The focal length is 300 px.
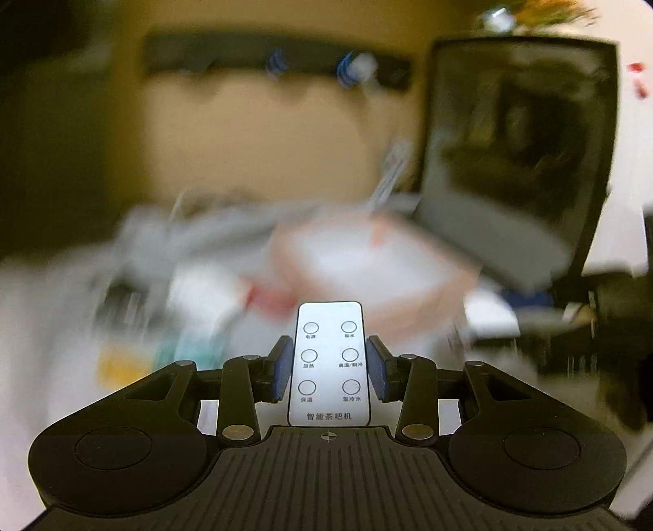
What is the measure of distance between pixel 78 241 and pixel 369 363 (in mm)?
377

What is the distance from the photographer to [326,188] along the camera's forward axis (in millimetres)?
576

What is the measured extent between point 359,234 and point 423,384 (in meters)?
0.420

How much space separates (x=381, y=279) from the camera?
17.23 inches

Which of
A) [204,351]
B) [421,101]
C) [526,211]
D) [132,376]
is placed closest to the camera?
[132,376]

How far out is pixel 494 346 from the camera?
179 mm

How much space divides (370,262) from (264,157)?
0.254 meters

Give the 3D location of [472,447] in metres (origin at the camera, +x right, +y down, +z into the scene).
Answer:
(0.031, 0.037, 0.053)

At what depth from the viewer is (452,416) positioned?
239 mm

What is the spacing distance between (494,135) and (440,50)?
0.193m

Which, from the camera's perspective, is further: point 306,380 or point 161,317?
point 161,317

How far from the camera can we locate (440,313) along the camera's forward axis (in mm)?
361

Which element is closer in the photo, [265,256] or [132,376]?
[132,376]

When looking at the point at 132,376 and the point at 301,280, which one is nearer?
the point at 132,376

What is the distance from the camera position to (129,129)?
37.0 cm

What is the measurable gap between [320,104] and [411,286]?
0.350 m

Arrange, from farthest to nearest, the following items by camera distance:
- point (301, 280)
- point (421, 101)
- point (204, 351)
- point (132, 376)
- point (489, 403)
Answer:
1. point (421, 101)
2. point (301, 280)
3. point (204, 351)
4. point (132, 376)
5. point (489, 403)

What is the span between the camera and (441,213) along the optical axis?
526mm

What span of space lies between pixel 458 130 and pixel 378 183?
207mm

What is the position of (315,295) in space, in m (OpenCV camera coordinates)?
(-0.012, 0.022, 0.303)

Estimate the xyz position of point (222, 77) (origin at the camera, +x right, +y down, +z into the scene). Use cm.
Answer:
(-16.9, -31.3, 39.9)

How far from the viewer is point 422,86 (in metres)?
0.543

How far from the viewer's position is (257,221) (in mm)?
455
